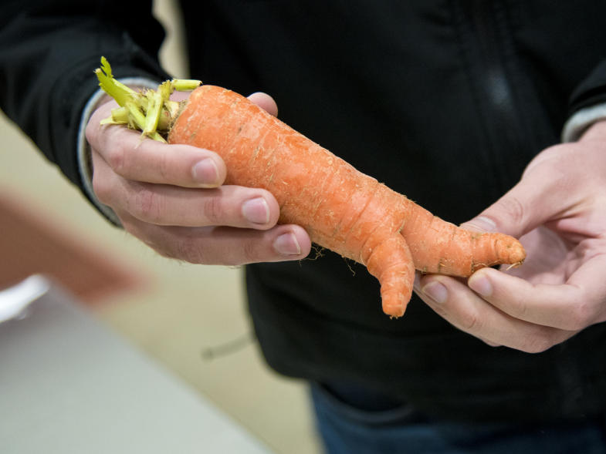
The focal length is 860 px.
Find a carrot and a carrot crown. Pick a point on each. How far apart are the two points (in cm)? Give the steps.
Carrot: pixel (333, 196), depth: about 44.3 cm
Carrot crown: pixel (142, 102), depth: about 40.7 cm
Gap in the image plane: about 9.9 cm
Depth gap = 44.3 - 40.7 = 3.6 cm
Total distance = sqrt(gap in the image plane^2 + depth gap^2) = sqrt(9.9^2 + 3.6^2) = 10.5 cm
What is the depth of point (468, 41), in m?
0.468
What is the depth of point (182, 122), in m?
0.418
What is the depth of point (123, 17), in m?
0.494
